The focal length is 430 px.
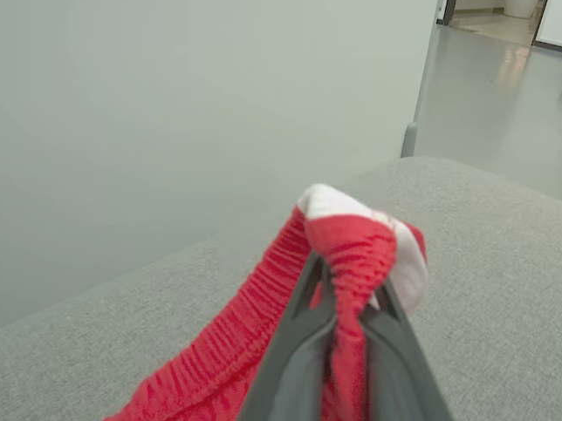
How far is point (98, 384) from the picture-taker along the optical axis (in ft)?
0.826

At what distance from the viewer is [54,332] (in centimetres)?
29.9

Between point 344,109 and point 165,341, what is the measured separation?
0.677m

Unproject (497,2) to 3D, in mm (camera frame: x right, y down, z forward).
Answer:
(2009, -1945, 3822)

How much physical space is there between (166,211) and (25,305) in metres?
0.223

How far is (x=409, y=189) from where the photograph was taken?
48.6 cm

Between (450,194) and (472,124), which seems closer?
(450,194)

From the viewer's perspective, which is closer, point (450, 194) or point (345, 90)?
point (450, 194)

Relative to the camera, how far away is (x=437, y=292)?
32.0 centimetres

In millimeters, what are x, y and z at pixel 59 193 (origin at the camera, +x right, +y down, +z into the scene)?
(-275, -20, 568)

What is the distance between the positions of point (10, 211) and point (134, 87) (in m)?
0.210

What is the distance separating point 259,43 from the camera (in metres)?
0.669

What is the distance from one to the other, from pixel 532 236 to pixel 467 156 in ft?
4.601

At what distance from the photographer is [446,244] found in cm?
38.0

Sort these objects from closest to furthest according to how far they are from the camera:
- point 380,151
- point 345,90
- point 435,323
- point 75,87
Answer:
point 435,323 < point 75,87 < point 345,90 < point 380,151

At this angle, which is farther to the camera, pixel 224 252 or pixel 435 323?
pixel 224 252

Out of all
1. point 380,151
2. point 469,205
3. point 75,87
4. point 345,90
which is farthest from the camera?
point 380,151

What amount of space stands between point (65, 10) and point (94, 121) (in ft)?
0.410

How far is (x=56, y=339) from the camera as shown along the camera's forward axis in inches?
11.48

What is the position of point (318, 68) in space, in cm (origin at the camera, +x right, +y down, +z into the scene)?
(6.9, -25.2, 76.8)

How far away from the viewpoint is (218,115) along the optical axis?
2.204 feet

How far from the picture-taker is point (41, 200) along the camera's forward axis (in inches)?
21.86

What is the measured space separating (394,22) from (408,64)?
0.119m
